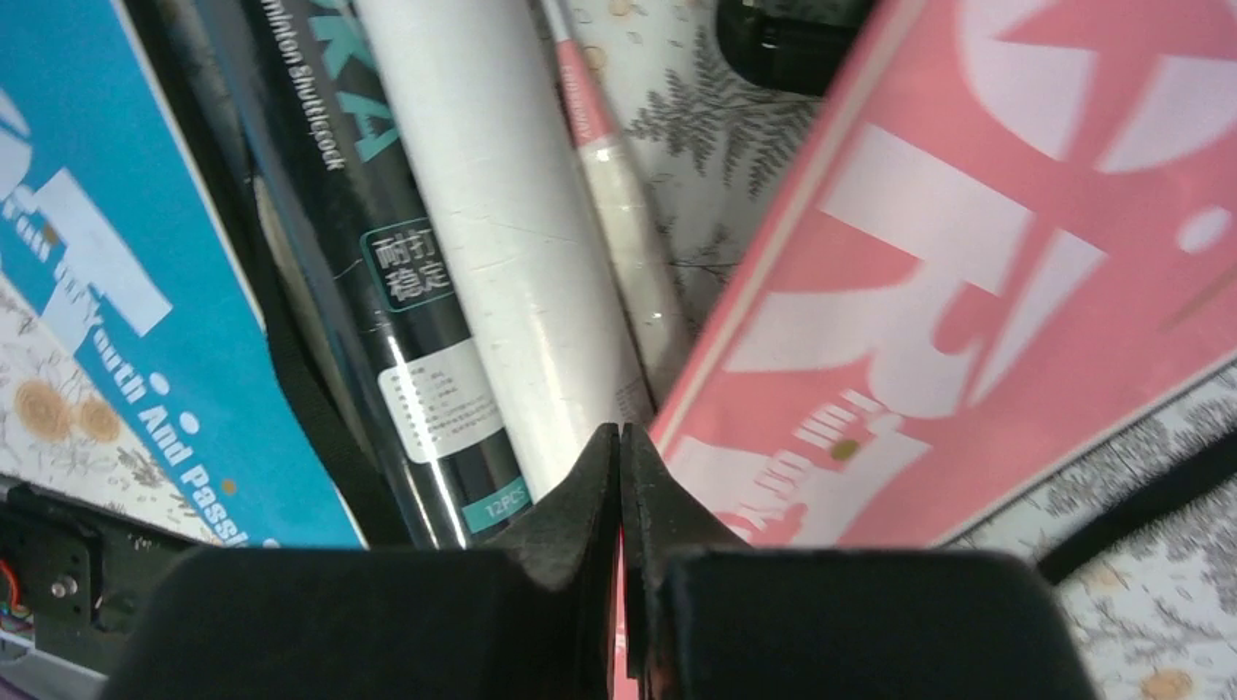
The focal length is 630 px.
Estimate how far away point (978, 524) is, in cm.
30.3
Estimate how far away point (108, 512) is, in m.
0.408
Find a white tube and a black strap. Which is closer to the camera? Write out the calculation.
White tube: at (457, 50), depth ≈ 22.9 cm
Black strap: at (1204, 473), depth ≈ 28.0 cm
Comparison: 22.9 < 28.0
Answer: white tube
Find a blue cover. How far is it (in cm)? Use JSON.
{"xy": [114, 258], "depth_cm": 30.2}
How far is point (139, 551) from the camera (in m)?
0.404
